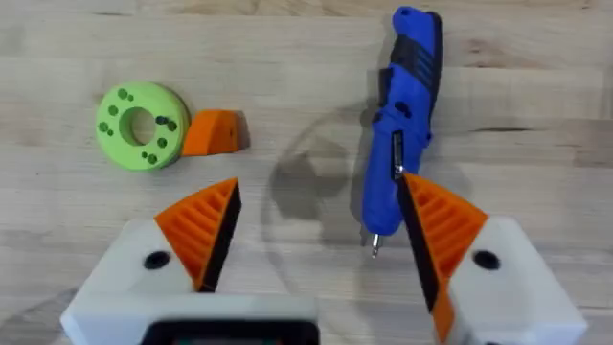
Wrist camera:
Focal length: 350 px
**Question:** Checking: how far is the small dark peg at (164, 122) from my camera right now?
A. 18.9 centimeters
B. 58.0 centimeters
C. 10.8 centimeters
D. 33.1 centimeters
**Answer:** D. 33.1 centimeters

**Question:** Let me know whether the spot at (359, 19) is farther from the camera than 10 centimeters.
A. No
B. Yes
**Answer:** B. Yes

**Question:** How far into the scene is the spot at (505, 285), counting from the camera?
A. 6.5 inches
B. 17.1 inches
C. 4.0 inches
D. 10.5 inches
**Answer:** C. 4.0 inches

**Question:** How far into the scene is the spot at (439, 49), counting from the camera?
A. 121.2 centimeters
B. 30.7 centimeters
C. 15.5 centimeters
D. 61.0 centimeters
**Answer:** B. 30.7 centimeters

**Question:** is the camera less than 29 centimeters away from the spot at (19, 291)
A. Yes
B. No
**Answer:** B. No

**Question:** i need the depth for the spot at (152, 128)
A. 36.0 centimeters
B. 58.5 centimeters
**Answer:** A. 36.0 centimeters

